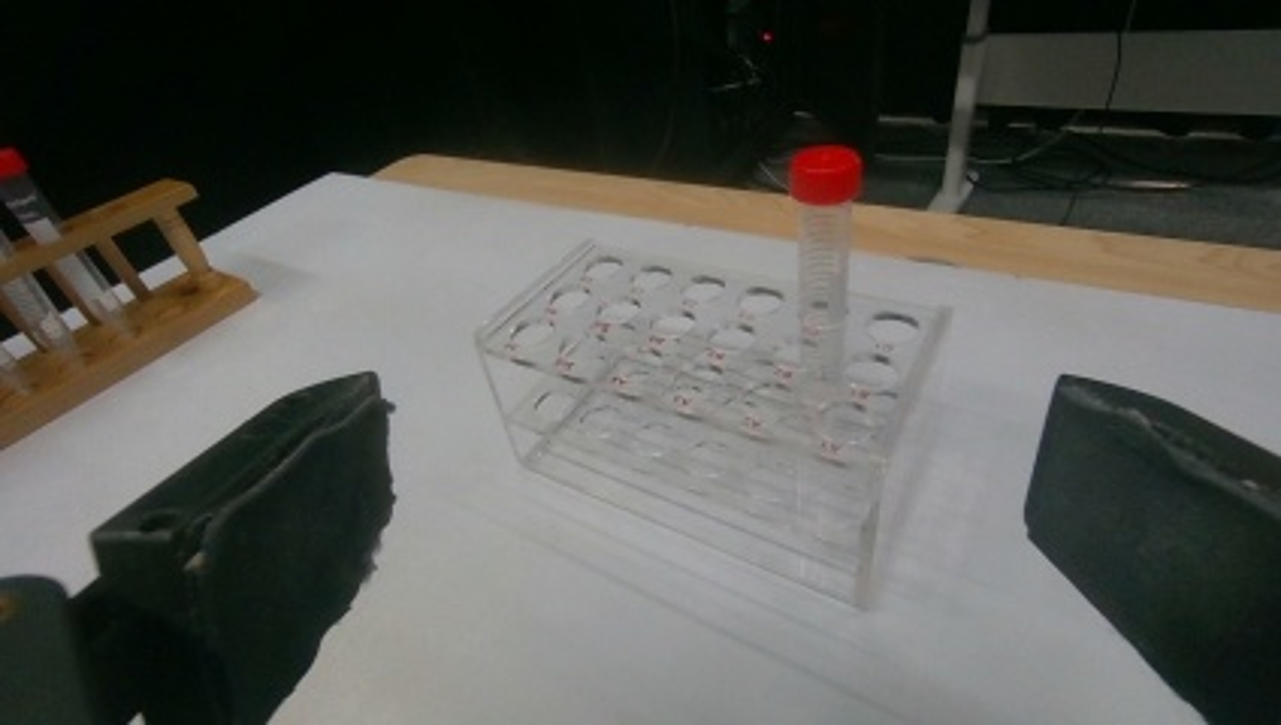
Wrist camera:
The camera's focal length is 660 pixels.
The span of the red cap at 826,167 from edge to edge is 1.9 cm.
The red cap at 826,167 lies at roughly 19.3 cm from the camera.
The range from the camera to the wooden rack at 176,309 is 43.2 cm.
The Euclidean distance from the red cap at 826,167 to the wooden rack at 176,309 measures 43.4 cm.
